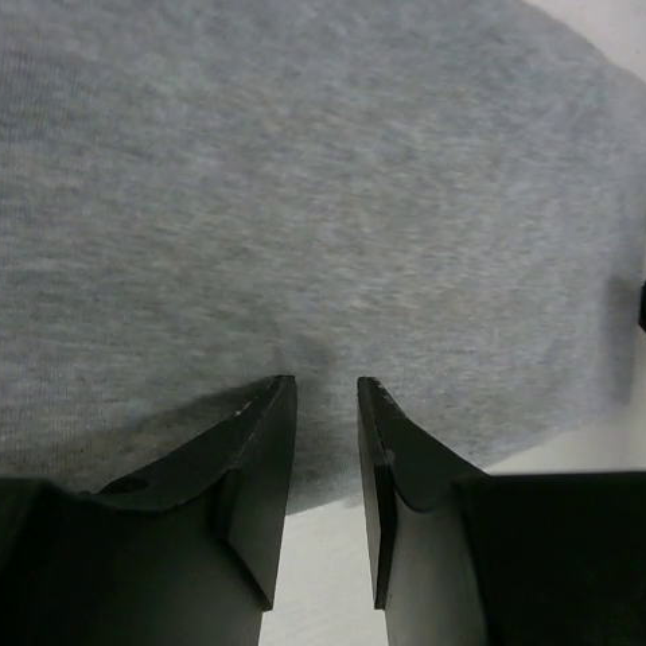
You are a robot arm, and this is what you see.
Query: Relative to the gripper, is the grey cloth at (186, 201) on the left?
Result: Yes.
Query: Compute the distance along the gripper's forward axis from the finger tips to the grey cloth at (186, 201).
Result: 2.2 cm.
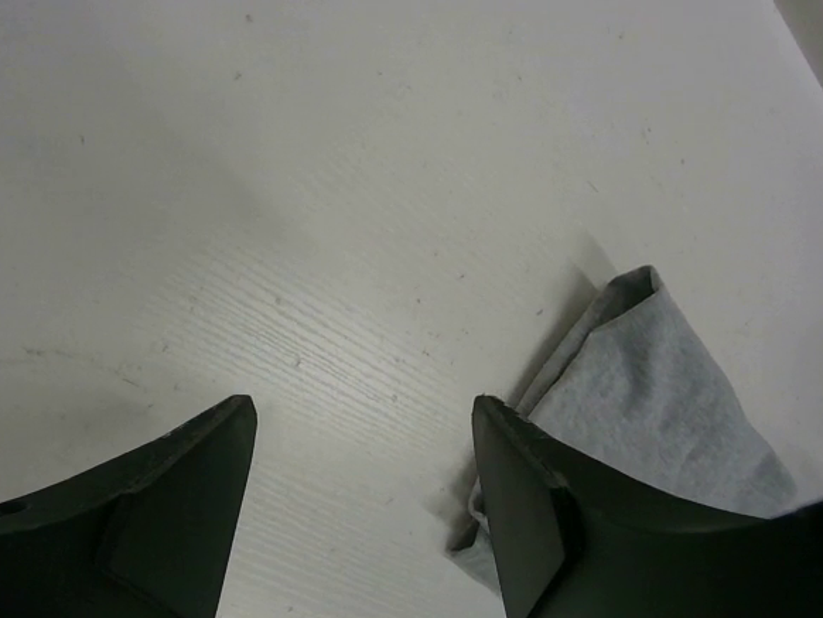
Query: Relative to the gripper, is the grey cloth at (632, 389) on the left?
Result: No.
Query: Compute the distance along the gripper's forward axis from the finger tips to the grey cloth at (632, 389).
Result: 9.1 cm.
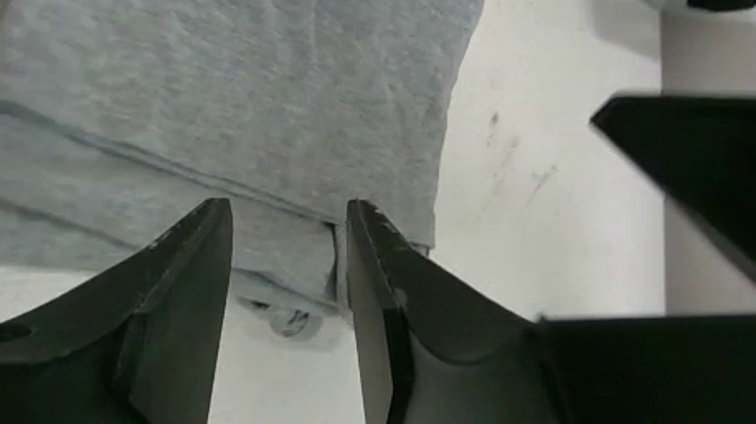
Query: Relative to the gripper, is the grey cloth at (222, 27) on the left?
Result: Yes.
Query: Compute the distance along the gripper's forward axis from the finger tips to the grey cloth at (222, 27).
Result: 10.9 cm.
